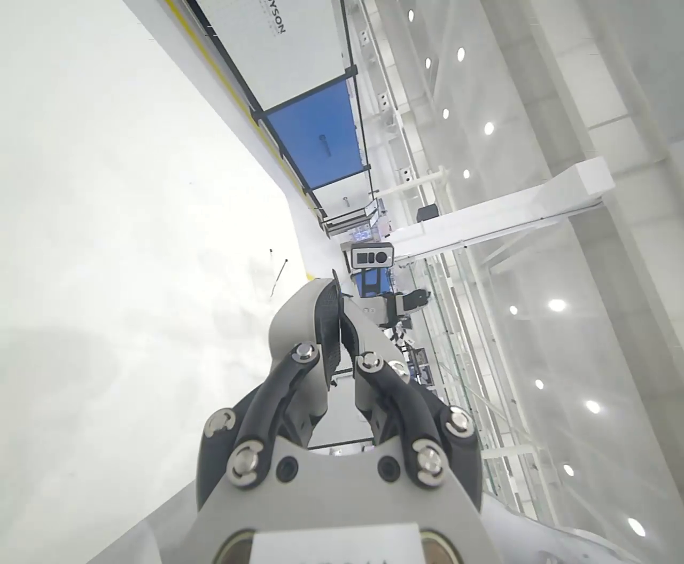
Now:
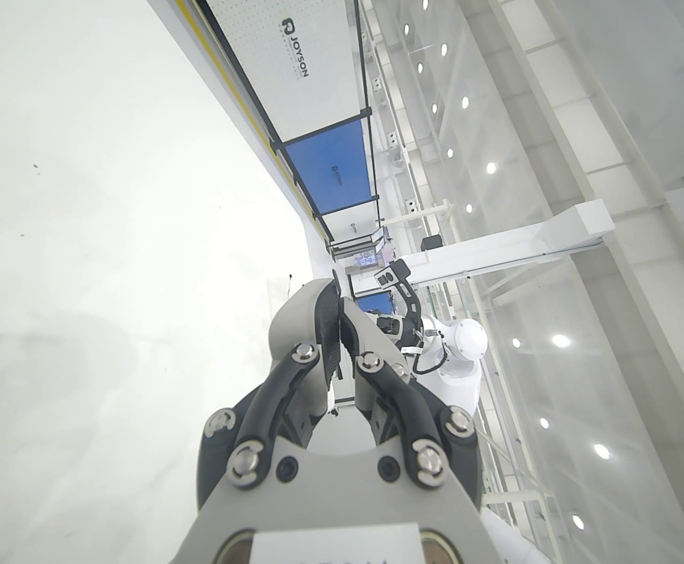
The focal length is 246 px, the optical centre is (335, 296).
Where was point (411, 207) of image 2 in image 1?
[406, 176]
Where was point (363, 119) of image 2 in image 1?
[349, 80]
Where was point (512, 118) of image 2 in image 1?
[510, 72]
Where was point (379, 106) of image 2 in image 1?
[368, 64]
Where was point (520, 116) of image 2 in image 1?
[518, 69]
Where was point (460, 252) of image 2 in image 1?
[456, 221]
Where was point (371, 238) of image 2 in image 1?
[364, 212]
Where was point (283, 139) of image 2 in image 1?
[264, 107]
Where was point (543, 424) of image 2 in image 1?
[538, 385]
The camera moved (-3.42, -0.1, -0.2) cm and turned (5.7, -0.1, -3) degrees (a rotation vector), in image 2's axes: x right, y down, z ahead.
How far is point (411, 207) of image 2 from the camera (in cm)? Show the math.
Same point in image 1: (406, 176)
Lens distortion: small
With the camera's turn undone = (406, 176) rotated by (-5.7, 0.1, 3) degrees = (409, 209)
Parallax in x = 409 - 411 = -2 px, too small to triangulate
Estimated depth ≈ 445.9 cm
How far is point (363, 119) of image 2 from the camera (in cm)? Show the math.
Same point in image 1: (349, 80)
Lens distortion: small
With the camera's turn undone = (349, 80) rotated by (-5.7, 0.1, 3) degrees = (358, 121)
Parallax in x = 358 - 363 = -5 px, too small to triangulate
Estimated depth ≈ 235.5 cm
